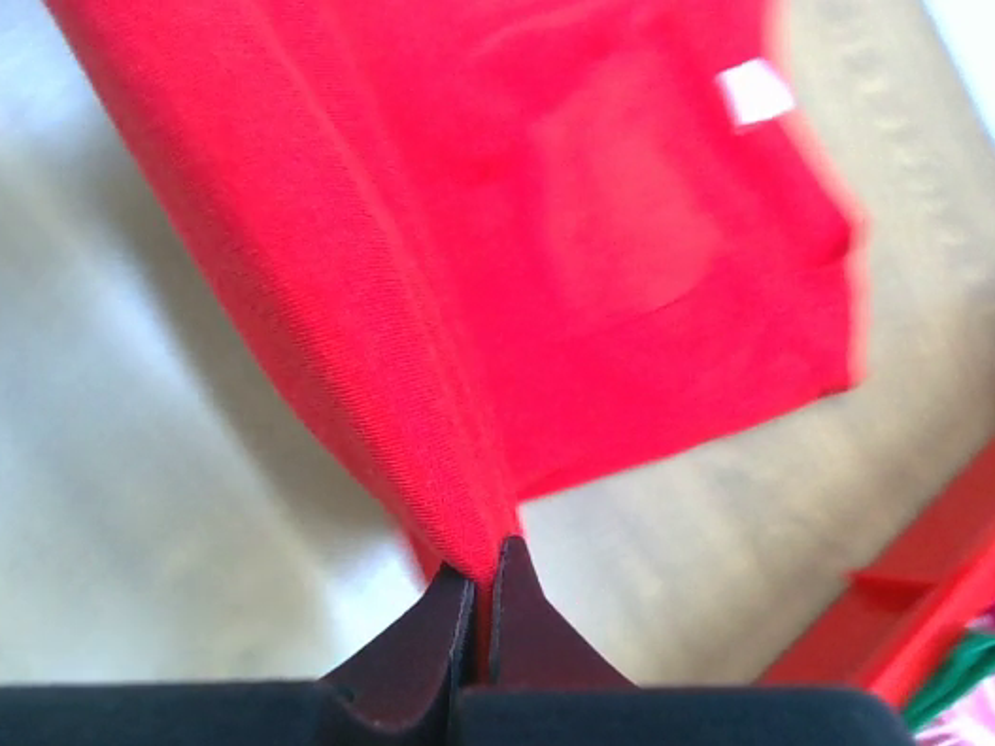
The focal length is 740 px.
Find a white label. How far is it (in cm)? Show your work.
Location: (756, 93)
Endpoints: (744, 62), (767, 118)
Apparent size = √((767 − 744)² + (118 − 62)²) = 61 px
Physical size ≈ 2.7 cm
Depth = focal length × physical size / apparent size = 740 × 2.7 / 61 = 32.8 cm
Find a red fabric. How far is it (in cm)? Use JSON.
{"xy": [488, 227], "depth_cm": 28.5}
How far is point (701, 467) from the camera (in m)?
0.321
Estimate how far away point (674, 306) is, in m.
0.310
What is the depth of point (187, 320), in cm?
25.4
